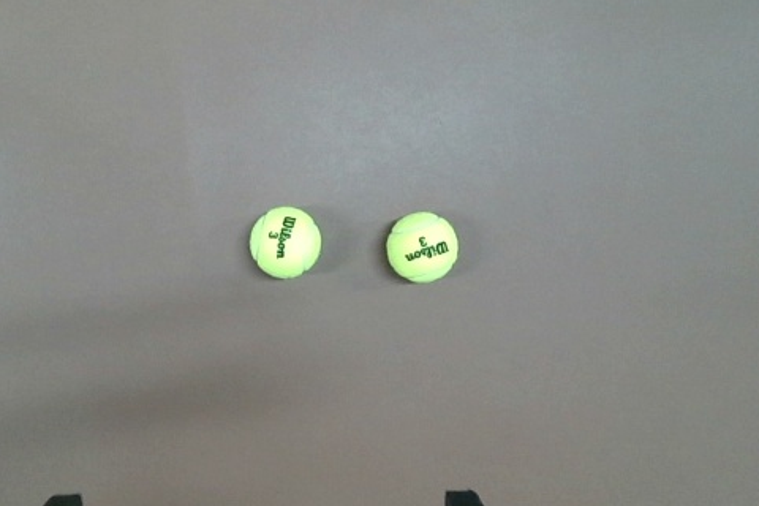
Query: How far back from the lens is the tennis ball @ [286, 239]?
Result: 567 millimetres
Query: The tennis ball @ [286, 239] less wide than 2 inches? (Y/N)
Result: N
